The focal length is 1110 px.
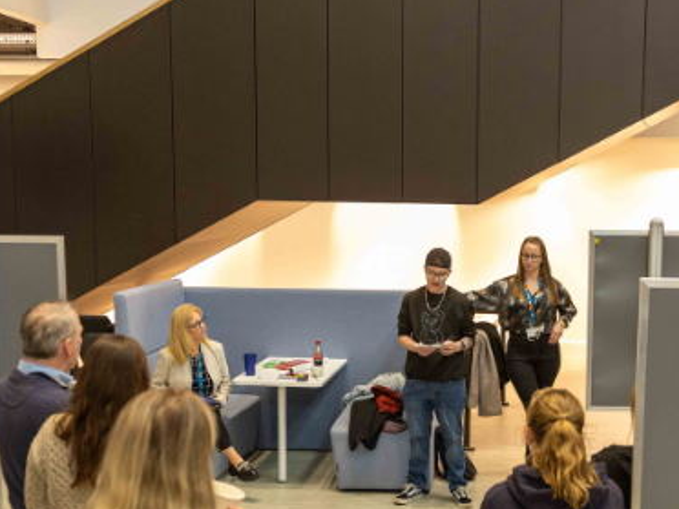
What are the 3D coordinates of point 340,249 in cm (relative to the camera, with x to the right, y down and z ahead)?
(4, -5, 1341)

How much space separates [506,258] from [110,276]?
5027 millimetres

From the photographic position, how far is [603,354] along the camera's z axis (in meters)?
4.33

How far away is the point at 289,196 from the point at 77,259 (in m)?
1.99

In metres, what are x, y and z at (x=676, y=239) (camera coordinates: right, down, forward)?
(1.33, -0.06, 4.27)

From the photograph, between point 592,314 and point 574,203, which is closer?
point 592,314

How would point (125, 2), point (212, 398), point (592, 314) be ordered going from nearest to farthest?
1. point (592, 314)
2. point (212, 398)
3. point (125, 2)

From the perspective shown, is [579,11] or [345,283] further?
[345,283]

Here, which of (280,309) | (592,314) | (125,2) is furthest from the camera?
(125,2)

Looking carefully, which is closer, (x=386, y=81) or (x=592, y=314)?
(x=592, y=314)

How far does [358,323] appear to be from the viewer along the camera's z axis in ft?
27.7

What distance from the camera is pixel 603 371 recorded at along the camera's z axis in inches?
171

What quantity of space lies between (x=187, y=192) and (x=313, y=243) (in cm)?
390

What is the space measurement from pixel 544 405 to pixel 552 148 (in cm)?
632

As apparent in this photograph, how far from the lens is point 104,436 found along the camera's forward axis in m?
2.89

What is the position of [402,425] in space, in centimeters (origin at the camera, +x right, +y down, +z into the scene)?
(42, 113, 725)

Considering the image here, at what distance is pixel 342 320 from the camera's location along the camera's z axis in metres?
8.46

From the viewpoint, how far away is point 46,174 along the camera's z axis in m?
9.99

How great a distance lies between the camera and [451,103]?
9.11 metres

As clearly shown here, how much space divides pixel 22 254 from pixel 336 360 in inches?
168

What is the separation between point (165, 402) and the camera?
1.98 meters

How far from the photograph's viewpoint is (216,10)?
9.51 meters

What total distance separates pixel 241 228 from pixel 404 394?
3653 millimetres
